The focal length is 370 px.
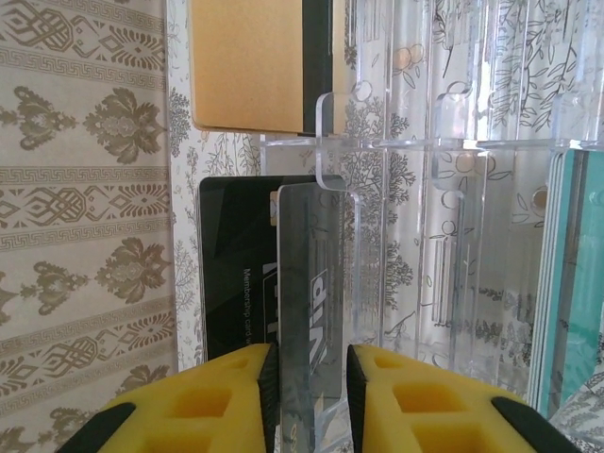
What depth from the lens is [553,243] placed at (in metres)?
0.103

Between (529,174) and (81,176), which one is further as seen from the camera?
(81,176)

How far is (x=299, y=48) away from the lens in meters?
0.115

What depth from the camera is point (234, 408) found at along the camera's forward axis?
6.2 cm

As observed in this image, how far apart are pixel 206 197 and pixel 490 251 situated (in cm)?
12.9

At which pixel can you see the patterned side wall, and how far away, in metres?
(85,189), 0.327 metres

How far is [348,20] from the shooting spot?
0.200 meters

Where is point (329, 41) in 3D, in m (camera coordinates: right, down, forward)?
(0.008, -0.062, 0.122)

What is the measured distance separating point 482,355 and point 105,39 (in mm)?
375

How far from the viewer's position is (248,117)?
10.8cm

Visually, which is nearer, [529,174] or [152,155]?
[529,174]

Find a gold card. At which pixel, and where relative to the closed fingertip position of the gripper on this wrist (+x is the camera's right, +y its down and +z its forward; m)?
[251, 66], offset (-0.018, -0.081, 0.013)

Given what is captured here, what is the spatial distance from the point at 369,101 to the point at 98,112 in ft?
0.839

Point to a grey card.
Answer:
(307, 283)

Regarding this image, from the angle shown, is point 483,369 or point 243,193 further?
point 483,369

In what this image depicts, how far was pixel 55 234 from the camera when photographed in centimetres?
31.5

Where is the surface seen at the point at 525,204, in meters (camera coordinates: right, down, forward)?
(0.093, -0.010, 0.154)

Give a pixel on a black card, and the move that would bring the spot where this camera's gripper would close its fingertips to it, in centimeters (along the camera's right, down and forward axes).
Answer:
[235,264], offset (-2.3, -2.3, 1.9)

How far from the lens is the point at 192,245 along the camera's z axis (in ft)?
1.092

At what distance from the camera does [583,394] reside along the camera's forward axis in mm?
148

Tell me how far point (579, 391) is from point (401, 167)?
12.3 centimetres
